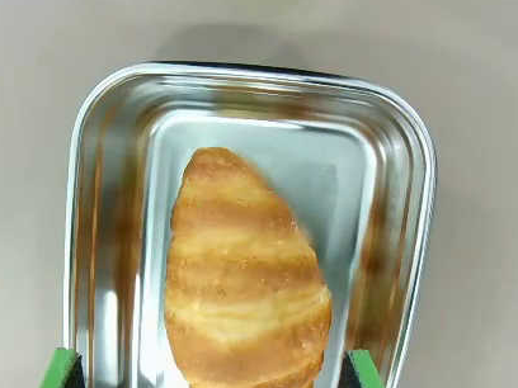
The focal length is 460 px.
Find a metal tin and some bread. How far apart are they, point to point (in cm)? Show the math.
Metal tin: pixel (337, 143), depth: about 19.0 cm
Bread: pixel (246, 303), depth: about 16.6 cm
Gap across the image: about 7.4 cm
Depth gap = 19.0 - 16.6 = 2.4 cm
Distance = sqrt(gap across the image^2 + depth gap^2) = sqrt(7.4^2 + 2.4^2) = 7.8 cm
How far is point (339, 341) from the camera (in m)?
0.20
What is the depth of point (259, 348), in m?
0.17
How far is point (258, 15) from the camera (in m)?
0.19
